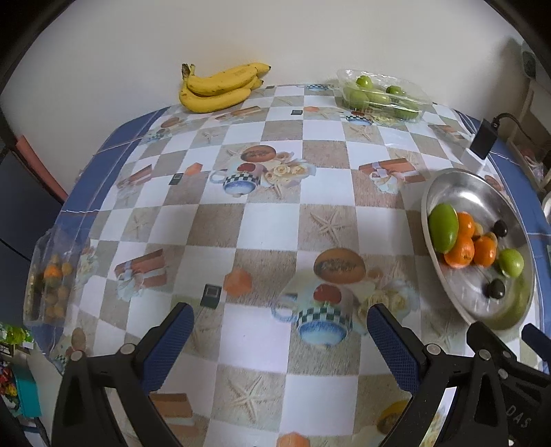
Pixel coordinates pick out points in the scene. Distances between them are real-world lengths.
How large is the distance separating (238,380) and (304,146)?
0.30 meters

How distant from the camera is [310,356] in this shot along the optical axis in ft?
0.55

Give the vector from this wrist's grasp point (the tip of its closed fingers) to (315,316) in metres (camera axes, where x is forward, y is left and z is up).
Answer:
(0.052, -0.033, -0.033)

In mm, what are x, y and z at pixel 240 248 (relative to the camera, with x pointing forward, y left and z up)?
(224, 41, -7)

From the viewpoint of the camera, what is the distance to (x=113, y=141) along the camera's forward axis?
0.43 meters

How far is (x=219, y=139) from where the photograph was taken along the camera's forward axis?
321 millimetres

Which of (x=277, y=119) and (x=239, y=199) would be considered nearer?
(x=239, y=199)

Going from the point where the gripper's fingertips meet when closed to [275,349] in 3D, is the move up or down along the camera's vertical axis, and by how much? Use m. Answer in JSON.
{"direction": "down", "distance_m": 0.062}

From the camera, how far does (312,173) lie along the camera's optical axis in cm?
26.2

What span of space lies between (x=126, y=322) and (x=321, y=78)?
1.969 feet

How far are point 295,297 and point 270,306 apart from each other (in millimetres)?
25

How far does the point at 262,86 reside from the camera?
419 millimetres

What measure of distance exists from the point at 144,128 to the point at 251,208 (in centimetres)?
44.8

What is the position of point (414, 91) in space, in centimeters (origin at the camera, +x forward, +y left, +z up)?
(29.8, -29.1, 32.4)

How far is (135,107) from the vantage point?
1.448 ft

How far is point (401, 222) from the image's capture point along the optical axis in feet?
0.71

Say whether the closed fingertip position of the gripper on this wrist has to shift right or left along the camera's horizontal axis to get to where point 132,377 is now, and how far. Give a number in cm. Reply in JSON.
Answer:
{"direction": "left", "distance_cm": 4.9}

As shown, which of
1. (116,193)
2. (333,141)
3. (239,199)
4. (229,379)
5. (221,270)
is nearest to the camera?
(229,379)

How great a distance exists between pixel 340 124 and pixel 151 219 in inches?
13.11

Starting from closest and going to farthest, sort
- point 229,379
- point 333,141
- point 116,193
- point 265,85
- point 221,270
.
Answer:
point 229,379 < point 221,270 < point 333,141 < point 116,193 < point 265,85

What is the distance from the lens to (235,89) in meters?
0.36

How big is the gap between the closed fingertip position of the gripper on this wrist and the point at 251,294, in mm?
75

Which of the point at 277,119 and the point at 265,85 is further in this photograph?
the point at 265,85

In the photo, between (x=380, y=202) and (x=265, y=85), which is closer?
(x=380, y=202)

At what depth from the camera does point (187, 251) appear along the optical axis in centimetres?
23.0

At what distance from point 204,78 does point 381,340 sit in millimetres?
537

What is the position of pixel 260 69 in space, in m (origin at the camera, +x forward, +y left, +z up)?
(0.355, 0.043, 0.387)
